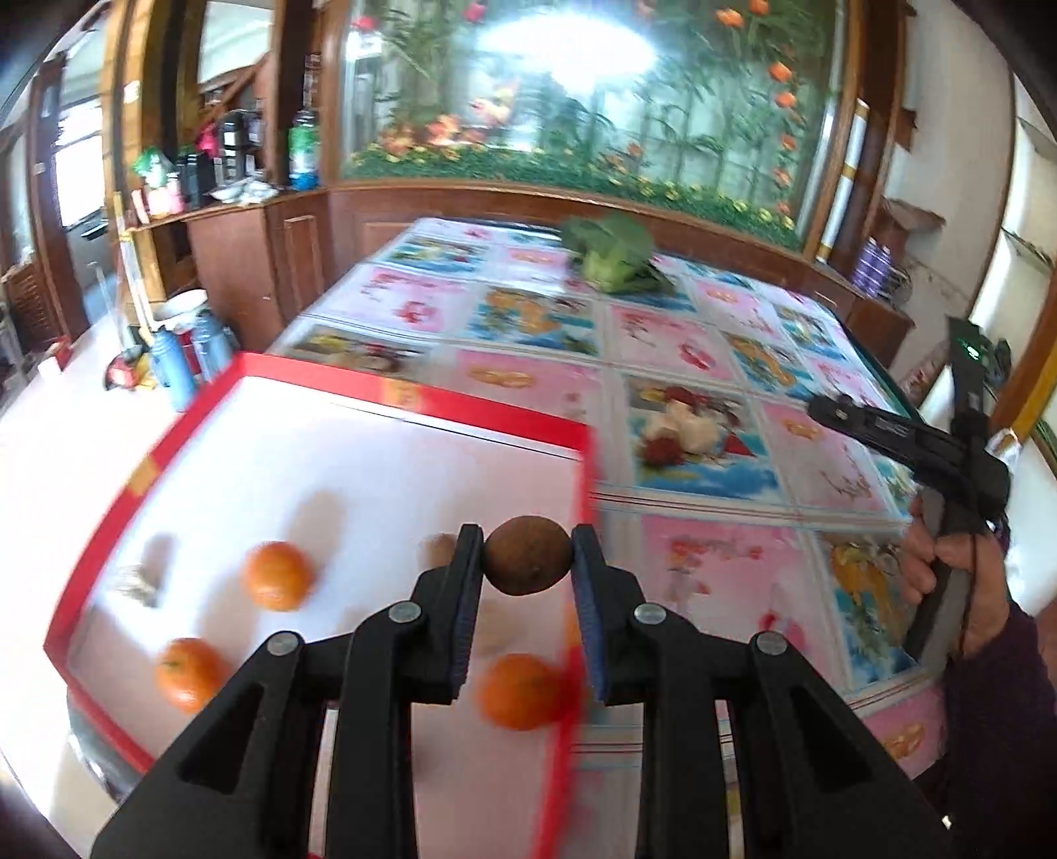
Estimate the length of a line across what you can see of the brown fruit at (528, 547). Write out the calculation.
Physical span ≈ 2.2 cm
Edge pixels: (528, 515), (528, 595)
Span in pixels = 595 - 515 = 80 px
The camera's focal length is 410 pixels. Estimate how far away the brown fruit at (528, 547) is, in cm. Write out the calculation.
Depth = focal length * physical span / span in pixels = 410 * 2.2 / 80 = 11.3 cm
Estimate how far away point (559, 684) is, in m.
0.128
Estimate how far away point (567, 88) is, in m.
0.910
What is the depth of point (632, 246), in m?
0.426
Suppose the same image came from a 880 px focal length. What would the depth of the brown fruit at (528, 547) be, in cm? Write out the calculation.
Depth = focal length * physical span / span in pixels = 880 * 2.2 / 80 = 24.2 cm
